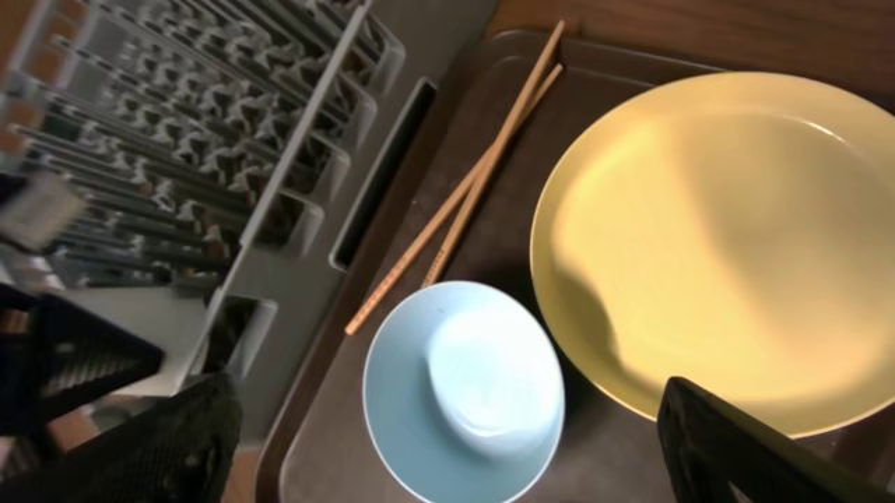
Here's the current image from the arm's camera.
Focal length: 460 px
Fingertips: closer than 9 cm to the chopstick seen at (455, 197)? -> No.
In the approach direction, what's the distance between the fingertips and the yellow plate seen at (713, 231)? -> Approximately 151 mm.
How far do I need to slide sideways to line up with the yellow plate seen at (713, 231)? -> Probably 142 mm right.
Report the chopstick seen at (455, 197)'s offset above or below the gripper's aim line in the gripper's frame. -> Move the gripper 26 mm down.
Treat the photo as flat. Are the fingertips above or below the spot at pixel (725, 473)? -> The fingertips appear above the spot at pixel (725, 473) in the photo.
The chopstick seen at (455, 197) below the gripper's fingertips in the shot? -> No.
